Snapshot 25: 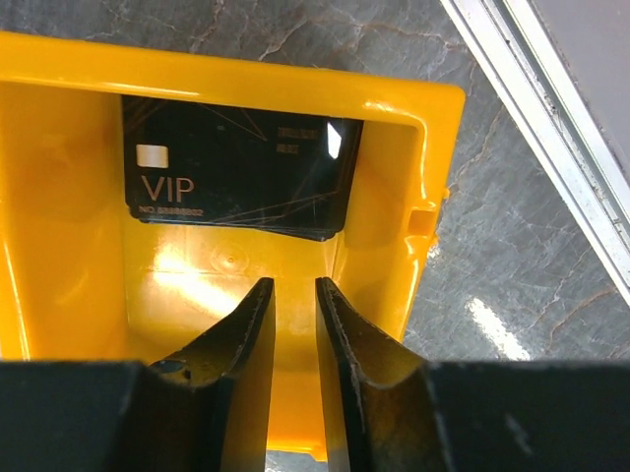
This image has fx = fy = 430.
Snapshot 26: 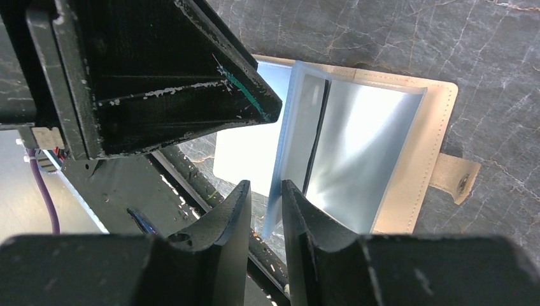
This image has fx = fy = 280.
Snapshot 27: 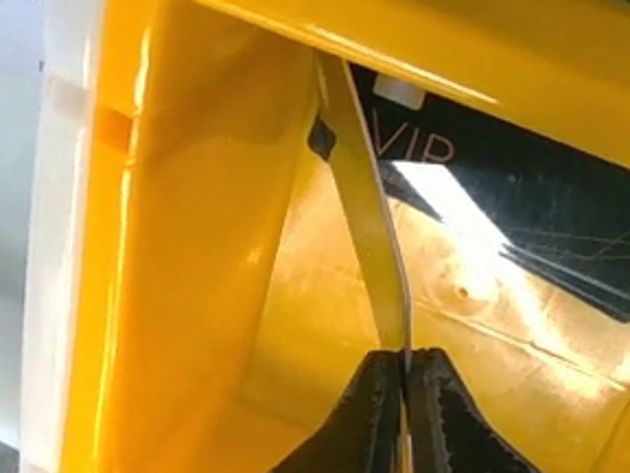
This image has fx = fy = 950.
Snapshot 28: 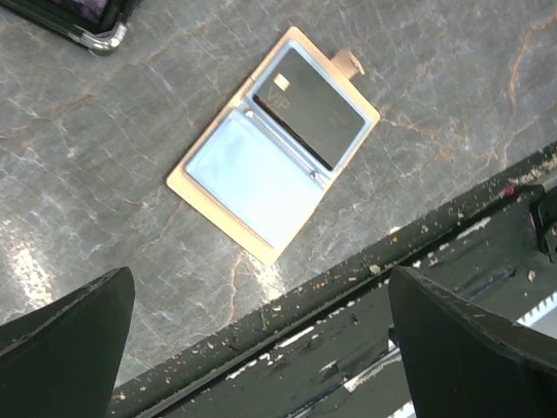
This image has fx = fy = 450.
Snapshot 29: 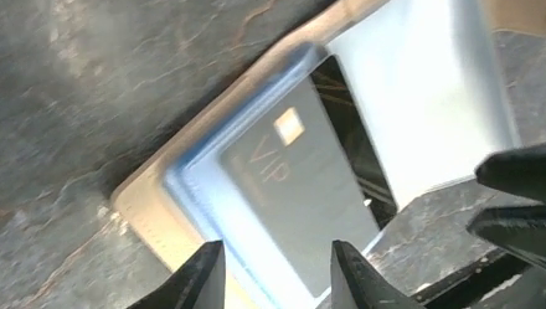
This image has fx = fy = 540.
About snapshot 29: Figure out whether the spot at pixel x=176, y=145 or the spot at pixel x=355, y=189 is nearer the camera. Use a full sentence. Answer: Of the spot at pixel x=355, y=189 and the spot at pixel x=176, y=145, the camera is closer to the spot at pixel x=176, y=145.
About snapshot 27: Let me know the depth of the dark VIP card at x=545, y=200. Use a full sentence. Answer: Relative to the camera, the dark VIP card at x=545, y=200 sits at a depth of 19.8 centimetres.
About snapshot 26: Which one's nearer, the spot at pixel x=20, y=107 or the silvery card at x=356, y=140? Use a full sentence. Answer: Of the spot at pixel x=20, y=107 and the silvery card at x=356, y=140, the lower depth value goes to the spot at pixel x=20, y=107.
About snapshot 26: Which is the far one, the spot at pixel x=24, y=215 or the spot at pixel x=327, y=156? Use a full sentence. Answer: Between the spot at pixel x=24, y=215 and the spot at pixel x=327, y=156, the greater distance from the camera belongs to the spot at pixel x=24, y=215.
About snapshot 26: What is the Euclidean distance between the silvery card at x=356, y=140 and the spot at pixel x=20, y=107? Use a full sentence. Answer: The silvery card at x=356, y=140 and the spot at pixel x=20, y=107 sit about 16.1 centimetres from each other.
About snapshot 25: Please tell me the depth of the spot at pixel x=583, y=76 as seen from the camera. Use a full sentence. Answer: The distance from the camera to the spot at pixel x=583, y=76 comes out to 21.7 centimetres.
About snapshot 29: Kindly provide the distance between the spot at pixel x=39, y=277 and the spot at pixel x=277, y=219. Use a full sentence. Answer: The vector from the spot at pixel x=39, y=277 to the spot at pixel x=277, y=219 has a length of 7.8 centimetres.
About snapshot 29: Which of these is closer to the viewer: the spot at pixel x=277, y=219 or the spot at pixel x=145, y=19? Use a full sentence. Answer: In the depth comparison of the spot at pixel x=277, y=219 and the spot at pixel x=145, y=19, the closer one is the spot at pixel x=145, y=19.
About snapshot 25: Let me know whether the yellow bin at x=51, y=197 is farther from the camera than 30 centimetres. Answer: no
